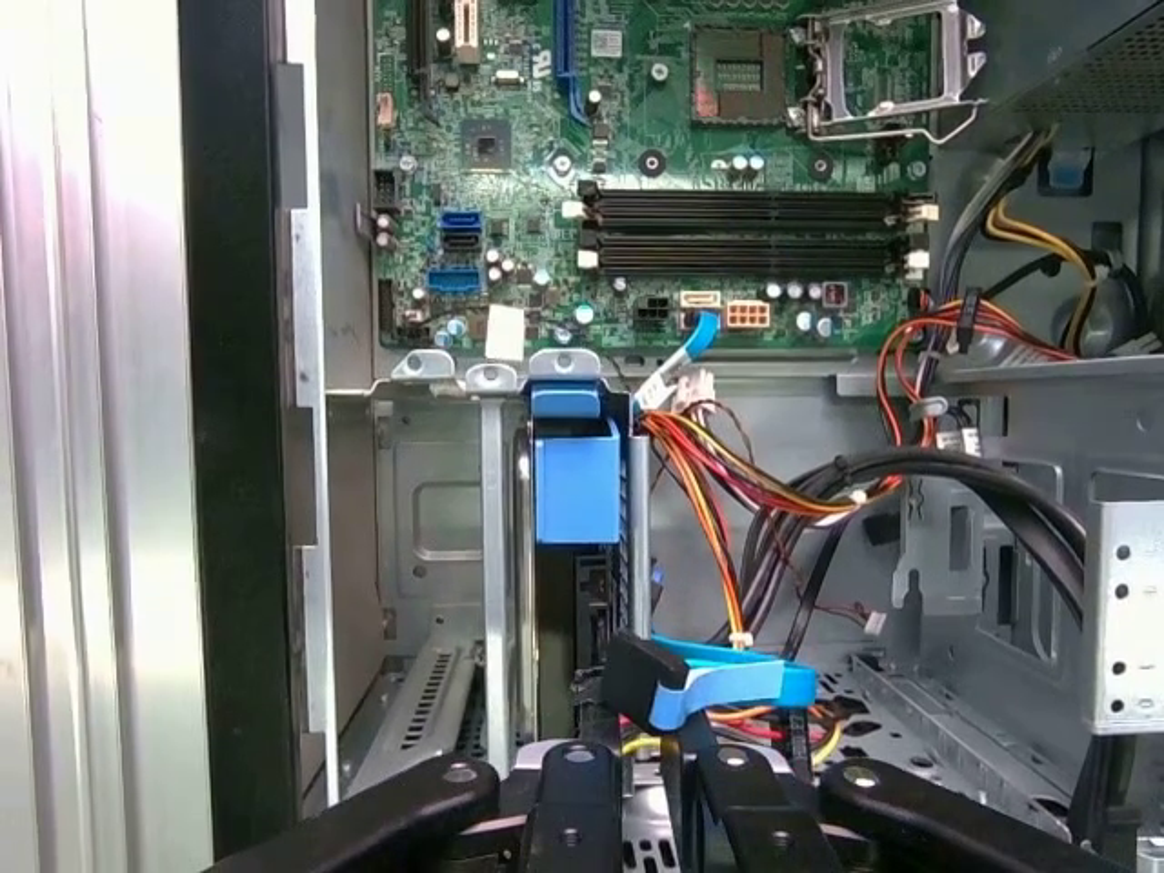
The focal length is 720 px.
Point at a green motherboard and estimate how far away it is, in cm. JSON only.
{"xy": [601, 164], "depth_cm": 31.2}
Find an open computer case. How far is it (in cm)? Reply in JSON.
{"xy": [344, 455], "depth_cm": 27.8}
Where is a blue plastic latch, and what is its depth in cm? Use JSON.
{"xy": [579, 464], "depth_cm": 17.9}
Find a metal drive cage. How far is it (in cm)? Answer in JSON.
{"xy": [437, 528], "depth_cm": 33.3}
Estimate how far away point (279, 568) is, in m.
0.160
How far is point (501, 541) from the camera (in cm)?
18.3
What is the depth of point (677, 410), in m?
0.320
